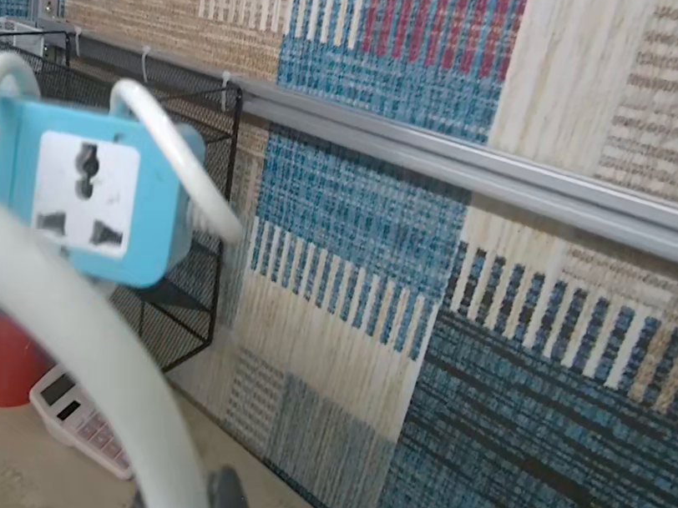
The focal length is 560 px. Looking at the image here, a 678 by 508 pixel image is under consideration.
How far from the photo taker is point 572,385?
52.0cm

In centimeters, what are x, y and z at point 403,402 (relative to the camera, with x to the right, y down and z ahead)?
(5.4, 13.1, 60.0)

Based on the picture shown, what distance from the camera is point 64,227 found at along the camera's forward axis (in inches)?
6.61

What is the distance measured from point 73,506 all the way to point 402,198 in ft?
1.391

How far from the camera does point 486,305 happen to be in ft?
1.771

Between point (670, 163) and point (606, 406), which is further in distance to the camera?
point (606, 406)

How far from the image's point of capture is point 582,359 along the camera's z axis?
20.17 inches

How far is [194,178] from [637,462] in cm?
45.8

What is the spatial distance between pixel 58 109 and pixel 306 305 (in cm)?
48.6

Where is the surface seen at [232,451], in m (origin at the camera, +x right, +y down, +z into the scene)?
(-0.128, 0.214, 0.672)

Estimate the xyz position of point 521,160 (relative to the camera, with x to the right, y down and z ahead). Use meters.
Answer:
(0.129, -0.068, 0.471)

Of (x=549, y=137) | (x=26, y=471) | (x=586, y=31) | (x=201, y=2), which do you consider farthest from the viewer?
(x=201, y=2)

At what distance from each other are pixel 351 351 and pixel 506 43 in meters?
0.308

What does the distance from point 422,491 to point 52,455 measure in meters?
0.380

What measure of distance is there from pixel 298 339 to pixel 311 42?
0.297 metres

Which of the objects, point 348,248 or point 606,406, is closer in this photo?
point 606,406

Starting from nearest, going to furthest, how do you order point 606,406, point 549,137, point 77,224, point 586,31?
point 77,224 → point 586,31 → point 549,137 → point 606,406

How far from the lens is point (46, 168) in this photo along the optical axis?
163 millimetres

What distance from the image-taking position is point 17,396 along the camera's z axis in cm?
60.6

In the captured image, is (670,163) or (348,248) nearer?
(670,163)

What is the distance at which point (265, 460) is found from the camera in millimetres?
699

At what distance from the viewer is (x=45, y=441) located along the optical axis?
0.588 meters

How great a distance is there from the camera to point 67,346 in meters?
0.053
